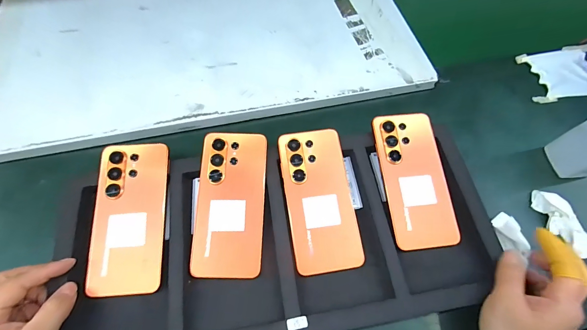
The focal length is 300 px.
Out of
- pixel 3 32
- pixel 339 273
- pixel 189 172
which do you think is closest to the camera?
pixel 339 273

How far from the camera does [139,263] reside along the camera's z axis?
12.92 inches

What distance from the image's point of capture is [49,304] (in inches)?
11.16

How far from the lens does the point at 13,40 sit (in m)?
0.474

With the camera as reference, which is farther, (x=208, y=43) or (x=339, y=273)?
(x=208, y=43)

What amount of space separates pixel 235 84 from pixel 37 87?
0.274 meters

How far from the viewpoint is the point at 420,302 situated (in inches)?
12.40

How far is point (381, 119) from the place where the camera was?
1.286ft

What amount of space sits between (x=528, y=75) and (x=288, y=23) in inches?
15.89

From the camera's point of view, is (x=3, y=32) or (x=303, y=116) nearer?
(x=303, y=116)

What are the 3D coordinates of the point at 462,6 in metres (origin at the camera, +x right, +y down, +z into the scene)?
(0.766, -0.719, 1.365)

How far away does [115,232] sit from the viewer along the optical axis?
33.6 cm

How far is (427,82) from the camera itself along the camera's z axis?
0.459 metres

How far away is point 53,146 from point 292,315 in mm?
369

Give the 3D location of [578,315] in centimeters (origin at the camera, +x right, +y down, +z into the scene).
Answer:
(25.2, 13.3, 26.6)

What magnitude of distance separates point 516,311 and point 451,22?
1510 millimetres

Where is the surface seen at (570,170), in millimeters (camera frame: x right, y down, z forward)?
(366, 7, 397)

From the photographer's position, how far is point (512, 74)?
1.597 feet

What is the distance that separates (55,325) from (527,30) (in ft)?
4.974

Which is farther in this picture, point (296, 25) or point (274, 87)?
point (296, 25)

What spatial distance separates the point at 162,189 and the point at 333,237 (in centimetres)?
20.8

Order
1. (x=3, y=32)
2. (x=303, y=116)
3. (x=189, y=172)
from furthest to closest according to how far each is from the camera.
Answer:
(x=3, y=32)
(x=303, y=116)
(x=189, y=172)

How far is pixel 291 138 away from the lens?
1.243ft
